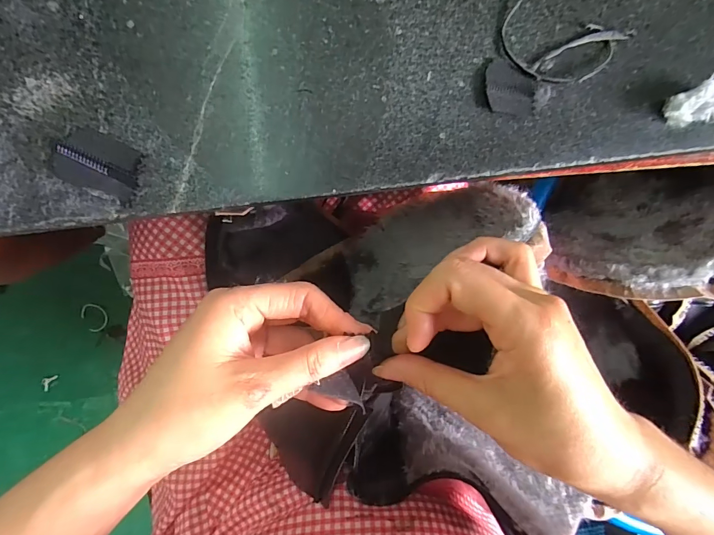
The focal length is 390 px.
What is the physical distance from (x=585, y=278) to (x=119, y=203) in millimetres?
348

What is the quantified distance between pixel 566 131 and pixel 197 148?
0.20m

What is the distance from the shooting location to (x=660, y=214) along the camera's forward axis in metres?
0.36

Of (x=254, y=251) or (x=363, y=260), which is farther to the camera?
(x=363, y=260)

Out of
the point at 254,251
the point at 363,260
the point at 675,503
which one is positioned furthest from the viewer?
the point at 363,260

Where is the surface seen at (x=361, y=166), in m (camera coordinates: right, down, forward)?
(0.002, -0.054, 0.207)

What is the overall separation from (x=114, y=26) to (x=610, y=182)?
0.45 meters

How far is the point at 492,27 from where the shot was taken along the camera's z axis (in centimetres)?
20.7

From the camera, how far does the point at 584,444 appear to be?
16.5 cm

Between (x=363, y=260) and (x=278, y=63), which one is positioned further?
(x=363, y=260)

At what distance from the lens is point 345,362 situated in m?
0.20

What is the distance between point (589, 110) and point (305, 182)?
0.17 m

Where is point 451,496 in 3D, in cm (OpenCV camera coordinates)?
(7.4, 17.9, 30.2)

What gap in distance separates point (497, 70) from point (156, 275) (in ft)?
0.90

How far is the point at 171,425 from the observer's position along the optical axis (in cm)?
16.3

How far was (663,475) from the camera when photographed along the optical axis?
0.17 m

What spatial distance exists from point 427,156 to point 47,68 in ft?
0.62

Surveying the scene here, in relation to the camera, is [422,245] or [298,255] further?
[298,255]

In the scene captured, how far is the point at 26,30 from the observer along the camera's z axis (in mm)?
181

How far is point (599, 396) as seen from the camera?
17.7 cm

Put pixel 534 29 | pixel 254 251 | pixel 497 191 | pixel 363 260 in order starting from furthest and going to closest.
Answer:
1. pixel 363 260
2. pixel 254 251
3. pixel 497 191
4. pixel 534 29

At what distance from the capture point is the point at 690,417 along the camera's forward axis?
1.086 feet

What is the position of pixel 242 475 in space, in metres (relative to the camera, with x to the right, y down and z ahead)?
(-0.094, 0.172, 0.318)
